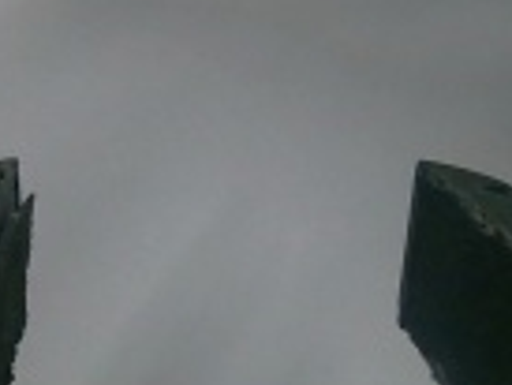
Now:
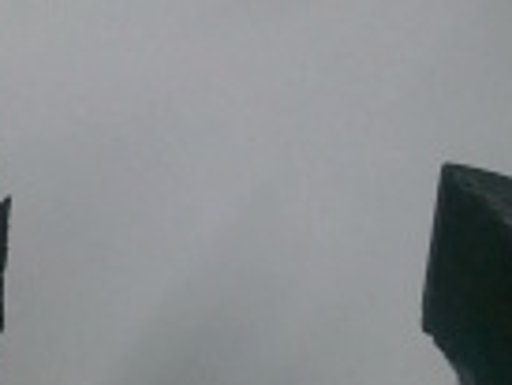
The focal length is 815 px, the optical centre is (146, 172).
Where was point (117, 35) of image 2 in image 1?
[96, 58]
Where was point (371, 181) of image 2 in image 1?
[342, 189]
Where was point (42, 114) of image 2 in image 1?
[26, 136]
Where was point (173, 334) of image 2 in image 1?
[158, 343]
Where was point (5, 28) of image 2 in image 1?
out of view
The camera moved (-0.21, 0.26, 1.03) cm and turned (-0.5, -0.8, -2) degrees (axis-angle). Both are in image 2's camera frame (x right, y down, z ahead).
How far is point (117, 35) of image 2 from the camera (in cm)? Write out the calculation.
Same point in image 1: (96, 58)
Lens distortion: small
Corrected for the turn = (96, 58) rotated by (0.5, 0.8, 2) degrees = (111, 49)
Parallax in y = 49 − 35 = 14 px
Pixels from centre = 49 − 172 = -123 px
Depth = (focal length × move down − pixels from centre × move ahead) / parallax = (815 × 0.26 − (-123) × 1.03) / 14 = (211.9 − (-126.69)) / 14 = 338.59 / 14 = 24.2 cm
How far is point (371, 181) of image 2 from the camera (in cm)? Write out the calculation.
Same point in image 1: (342, 189)
Lens distortion: small
Corrected for the turn = (342, 189) rotated by (0.5, 0.8, 2) degrees = (353, 189)
Parallax in x = 353 − 371 = -18 px
Pixels from centre = 353 − 146 = 207 px
Depth = (focal length × move right − pixels from centre × move ahead) / parallax = (815 × (-0.21) − 207 × 1.03) / (-18) = (-171.15 − 213.21) / (-18) = -384.36 / (-18) = 21.4 cm
